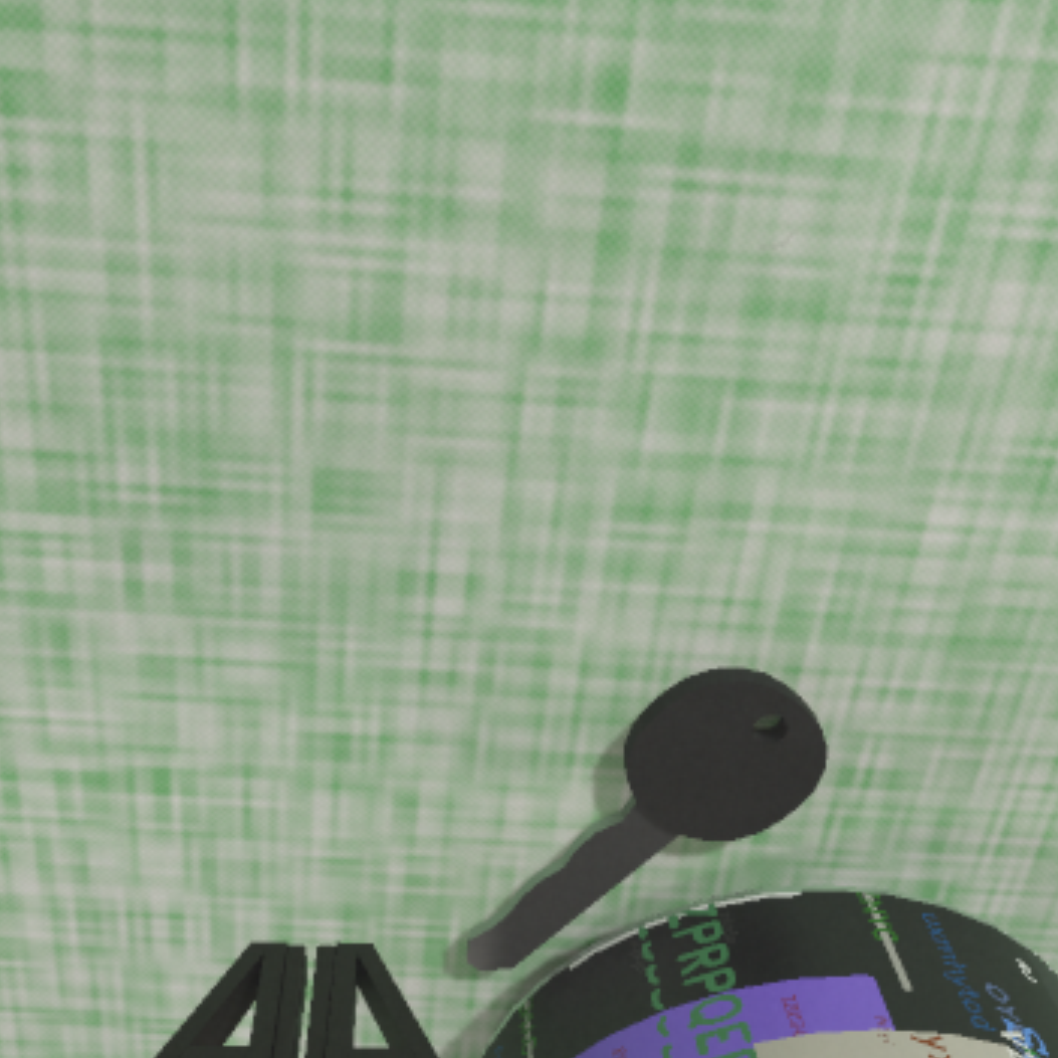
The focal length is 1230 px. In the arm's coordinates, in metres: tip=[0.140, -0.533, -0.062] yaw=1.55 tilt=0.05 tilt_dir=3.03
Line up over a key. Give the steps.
Key: at (676, 791)
Where the gripper would land: (338, 732)
Offset right in the image ≈ 0.039 m
Offset up in the image ≈ -0.006 m
Image right, in the arm's axes = (cos(yaw), sin(yaw)) = (cos(1.55), sin(1.55)) = (0.021, 1.000)
Image up, in the arm's axes = (-sin(yaw), cos(yaw)) = (-1.000, 0.021)
Move = offset right × image right + offset up × image up = 0.039 × (0.021, 1.000) + (-0.006) × (-1.000, 0.021) = (0.007, 0.039) m
New position = tip + move = (0.140, -0.533) + (0.007, 0.039) = (0.147, -0.494) m
Distance to move = √(0.007² + 0.039²) = 0.040 m
Lined up before moving (within 0.02 m)? 0.040 ≥ 0.02, so no
